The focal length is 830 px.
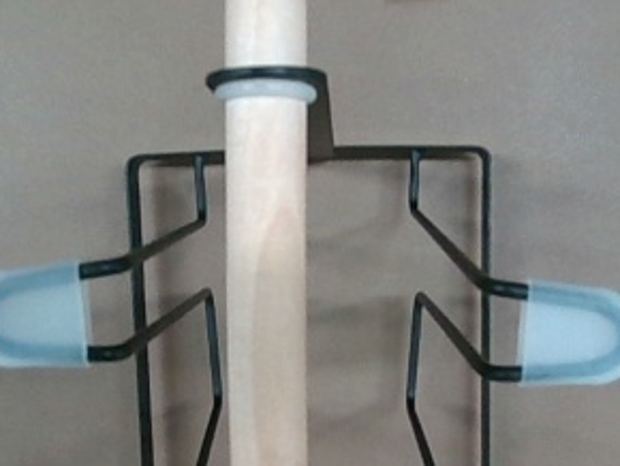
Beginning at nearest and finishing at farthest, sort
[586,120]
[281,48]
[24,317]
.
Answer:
[281,48], [24,317], [586,120]

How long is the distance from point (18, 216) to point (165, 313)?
0.07m

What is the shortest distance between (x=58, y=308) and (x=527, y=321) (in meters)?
0.09

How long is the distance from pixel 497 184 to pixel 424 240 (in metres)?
0.03

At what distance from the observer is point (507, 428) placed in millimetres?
313

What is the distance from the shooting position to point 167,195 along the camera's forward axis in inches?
12.53

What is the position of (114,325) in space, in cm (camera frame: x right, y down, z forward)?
(-7.5, 3.6, 31.9)

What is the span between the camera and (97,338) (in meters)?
0.32

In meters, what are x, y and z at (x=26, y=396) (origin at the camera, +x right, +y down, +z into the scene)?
(-0.111, 0.064, 0.322)

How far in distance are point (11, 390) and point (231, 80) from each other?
0.23 metres

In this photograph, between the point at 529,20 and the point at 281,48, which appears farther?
the point at 529,20

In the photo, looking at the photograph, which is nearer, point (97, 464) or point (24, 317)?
point (24, 317)

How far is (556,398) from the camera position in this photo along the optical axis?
312 millimetres

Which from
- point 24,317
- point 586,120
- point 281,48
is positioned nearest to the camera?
point 281,48

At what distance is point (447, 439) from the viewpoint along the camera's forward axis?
0.31 metres

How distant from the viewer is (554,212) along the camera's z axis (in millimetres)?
311

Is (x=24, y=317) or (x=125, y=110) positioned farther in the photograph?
(x=125, y=110)

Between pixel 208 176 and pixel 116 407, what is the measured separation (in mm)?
97

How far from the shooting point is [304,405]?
5.49 inches

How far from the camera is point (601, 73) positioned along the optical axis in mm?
310

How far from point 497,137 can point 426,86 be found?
0.106 ft

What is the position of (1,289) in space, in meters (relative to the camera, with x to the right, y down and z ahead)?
(-0.060, 0.011, 0.162)

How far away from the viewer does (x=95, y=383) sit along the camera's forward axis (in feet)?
1.05
